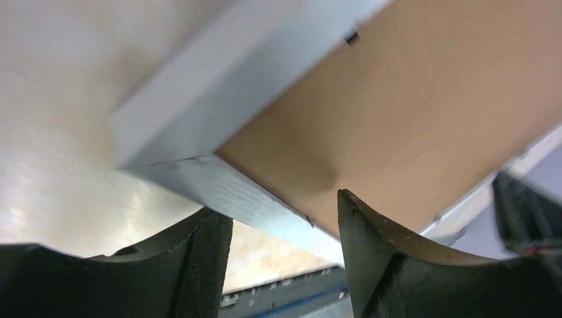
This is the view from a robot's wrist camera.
* **point column 262, row 91 camera depth:** 10.1 cm
* **measured distance point column 262, row 91 to point column 284, row 272:** 21.3 cm
* **point column 284, row 272 depth estimate:** 26.9 cm
* **point column 71, row 68 depth value:** 7.9 cm
* **est. distance point column 250, row 240 to point column 88, row 195:** 11.1 cm
* **further back: point column 23, row 78 or point column 109, row 165:** point column 109, row 165
* **camera depth of point column 250, row 240:** 19.7 cm
* **measured depth of point column 88, row 195:** 10.9 cm
